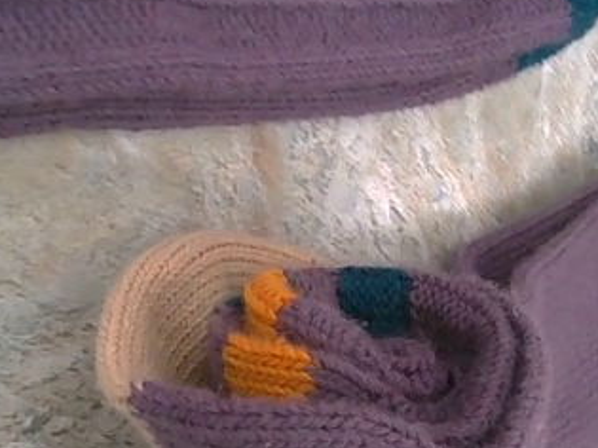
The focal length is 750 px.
The estimated depth of the spot at <401, 287> from the camera is 10.2 centimeters.
Ranking the spot at <538, 361> and the spot at <473, 232> by depth, the farther comes out as the spot at <473, 232>.
Looking through the camera, the spot at <331, 325> is about 9.4 centimeters away.
